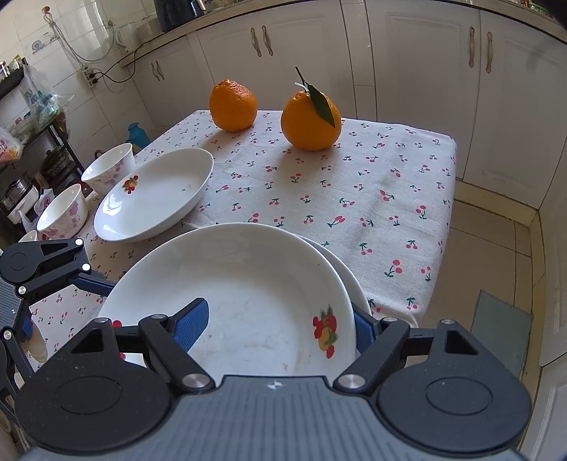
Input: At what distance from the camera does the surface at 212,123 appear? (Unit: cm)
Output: 48
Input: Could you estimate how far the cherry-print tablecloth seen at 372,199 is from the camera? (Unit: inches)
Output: 10
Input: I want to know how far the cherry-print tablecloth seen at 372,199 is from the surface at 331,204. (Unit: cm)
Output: 4
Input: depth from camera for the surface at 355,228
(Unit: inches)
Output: 9
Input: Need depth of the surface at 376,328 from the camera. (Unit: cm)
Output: 10
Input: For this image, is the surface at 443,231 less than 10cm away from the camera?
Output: Nope.
